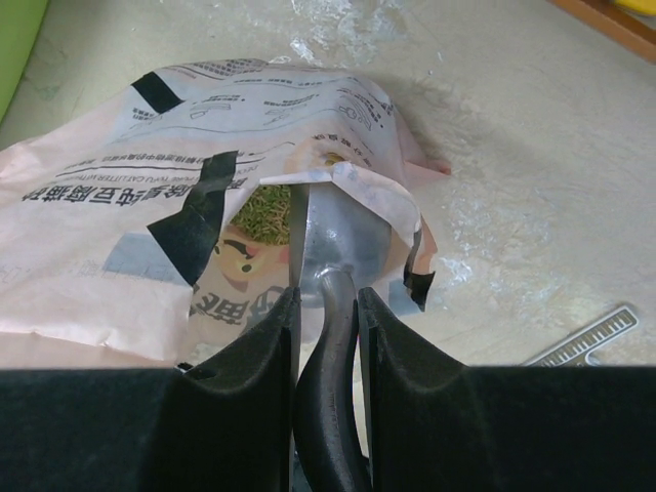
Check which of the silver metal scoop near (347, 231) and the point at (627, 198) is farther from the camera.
That's the point at (627, 198).
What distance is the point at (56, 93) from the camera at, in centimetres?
Around 38.9 centimetres.
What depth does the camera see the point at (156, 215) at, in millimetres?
Somewhere near 153 millimetres.
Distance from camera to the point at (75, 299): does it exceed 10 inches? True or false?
False.
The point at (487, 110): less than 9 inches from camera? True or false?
False.
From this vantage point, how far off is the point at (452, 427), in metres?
Depth: 0.046 metres.
